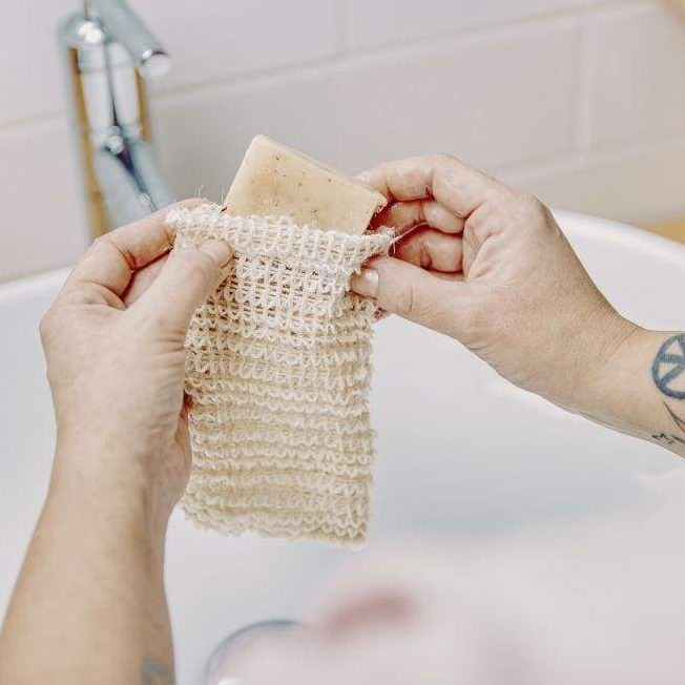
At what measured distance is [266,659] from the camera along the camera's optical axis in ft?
2.42

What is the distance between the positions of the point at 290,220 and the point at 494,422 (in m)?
0.32

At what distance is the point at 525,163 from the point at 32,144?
1.34ft

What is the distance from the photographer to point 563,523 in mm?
791

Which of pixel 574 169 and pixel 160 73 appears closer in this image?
pixel 160 73

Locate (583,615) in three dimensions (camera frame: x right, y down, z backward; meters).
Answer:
(0.17, 0.19, -0.75)

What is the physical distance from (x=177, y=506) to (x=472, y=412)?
0.23m

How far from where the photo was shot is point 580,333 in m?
0.58

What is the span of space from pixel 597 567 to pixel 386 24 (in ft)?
1.40

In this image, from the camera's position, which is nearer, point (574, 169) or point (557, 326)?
point (557, 326)

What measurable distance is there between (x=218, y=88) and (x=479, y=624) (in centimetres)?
42

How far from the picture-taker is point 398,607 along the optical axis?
770mm

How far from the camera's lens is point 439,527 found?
80cm

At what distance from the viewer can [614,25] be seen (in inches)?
34.8

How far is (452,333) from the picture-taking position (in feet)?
1.93

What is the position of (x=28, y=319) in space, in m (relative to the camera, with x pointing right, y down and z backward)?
(-0.21, -0.02, -0.73)

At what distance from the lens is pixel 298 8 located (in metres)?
0.77

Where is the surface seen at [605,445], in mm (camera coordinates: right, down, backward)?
(197, 77, -808)

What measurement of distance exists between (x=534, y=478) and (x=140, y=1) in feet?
1.44

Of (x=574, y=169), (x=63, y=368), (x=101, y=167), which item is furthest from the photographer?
(x=574, y=169)

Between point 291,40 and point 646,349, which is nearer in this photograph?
point 646,349

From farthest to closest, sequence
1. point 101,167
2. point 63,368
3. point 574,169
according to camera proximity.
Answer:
point 574,169, point 101,167, point 63,368

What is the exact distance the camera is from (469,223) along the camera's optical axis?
62cm
